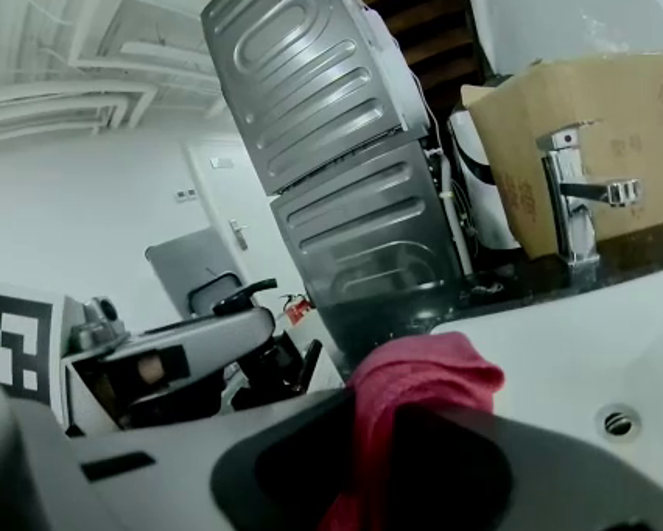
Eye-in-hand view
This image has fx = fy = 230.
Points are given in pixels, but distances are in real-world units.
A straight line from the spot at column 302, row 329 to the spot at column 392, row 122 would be 20.4 inches long.
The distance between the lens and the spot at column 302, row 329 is 17.5 inches.
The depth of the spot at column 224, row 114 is 92.8 inches.
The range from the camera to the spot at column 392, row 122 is 20.2 inches.
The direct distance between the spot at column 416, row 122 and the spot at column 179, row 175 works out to 86.4 inches.
